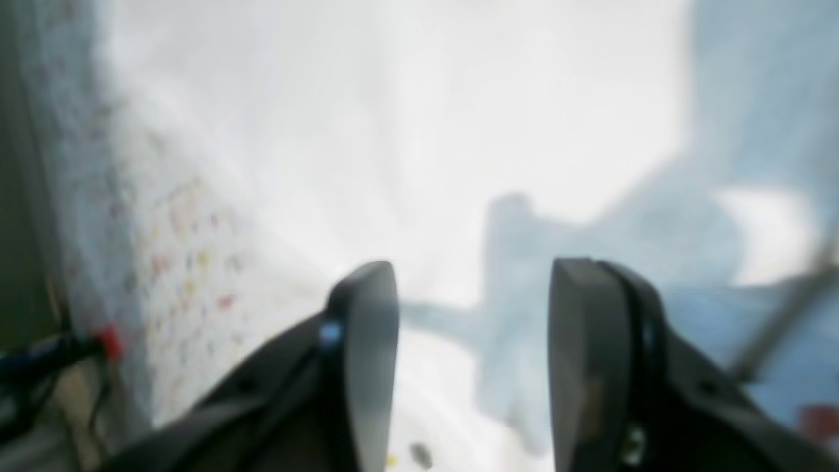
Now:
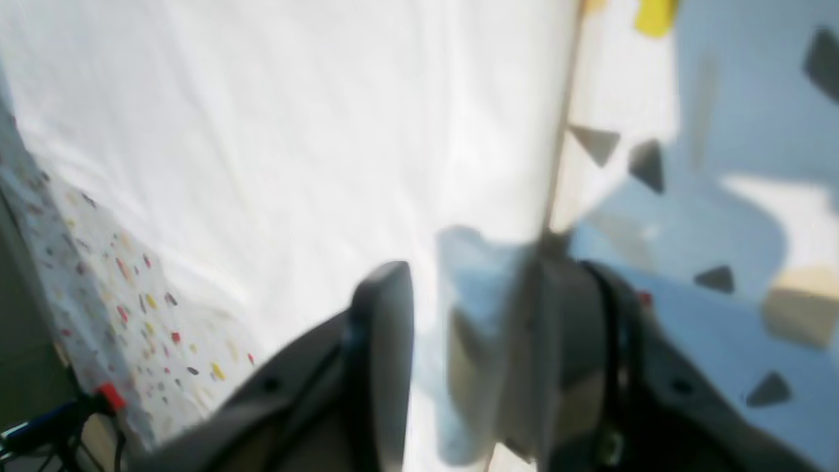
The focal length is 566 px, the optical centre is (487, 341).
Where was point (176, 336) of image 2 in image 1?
[226, 301]
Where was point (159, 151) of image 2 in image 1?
[285, 118]
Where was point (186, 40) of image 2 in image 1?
[373, 19]
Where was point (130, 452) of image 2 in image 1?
[113, 408]
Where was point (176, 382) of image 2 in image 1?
[206, 346]
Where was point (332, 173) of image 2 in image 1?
[522, 185]
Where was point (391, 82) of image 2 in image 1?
[639, 117]
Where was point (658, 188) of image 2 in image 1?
out of view
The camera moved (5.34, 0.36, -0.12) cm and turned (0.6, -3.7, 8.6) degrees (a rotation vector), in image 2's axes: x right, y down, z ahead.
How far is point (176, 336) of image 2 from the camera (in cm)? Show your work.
Match in image 1: (226, 301)
Lens distortion: small
Corrected for the turn = (226, 301) rotated by (-0.6, 3.7, -8.6) degrees = (267, 344)
Shift in x = 267 − 176 = 91 px
Pixels from centre = 267 − 487 = -220 px
Depth = (focal length × move right − pixels from centre × move ahead) / shift = (566 × 5.34 − (-220) × (-0.12)) / 91 = (3022.44 − 26.4) / 91 = 2996.04 / 91 = 32.9 cm
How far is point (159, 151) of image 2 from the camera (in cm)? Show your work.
Match in image 1: (285, 118)
Lens distortion: small
Corrected for the turn = (285, 118) rotated by (-0.6, 3.7, -8.6) degrees = (296, 159)
Shift in x = 296 − 159 = 137 px
Pixels from centre = 296 − 487 = -191 px
Depth = (focal length × move right − pixels from centre × move ahead) / shift = (566 × 5.34 − (-191) × (-0.12)) / 137 = (3022.44 − 22.92) / 137 = 2999.52 / 137 = 21.9 cm
